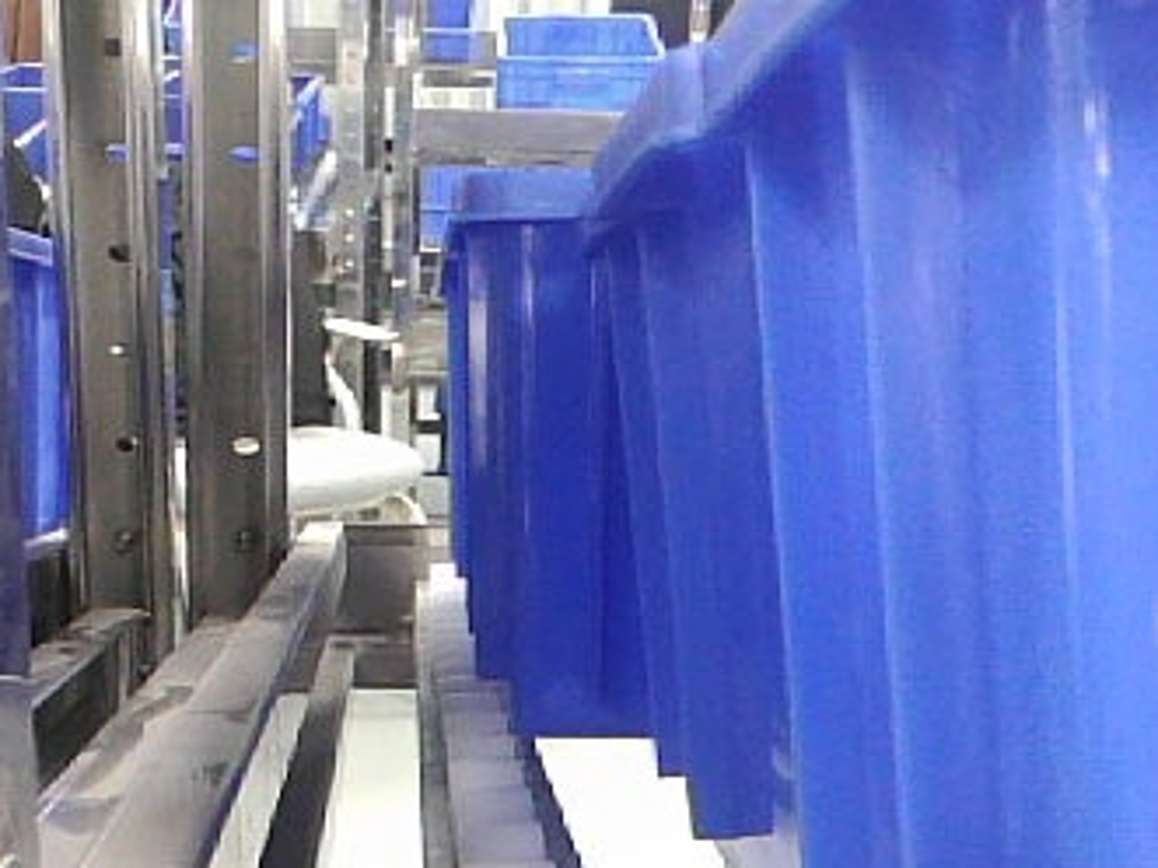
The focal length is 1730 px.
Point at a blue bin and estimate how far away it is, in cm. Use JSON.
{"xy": [547, 544], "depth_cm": 51.4}
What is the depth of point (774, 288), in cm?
24.5
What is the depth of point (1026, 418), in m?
0.171
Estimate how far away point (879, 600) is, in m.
0.206
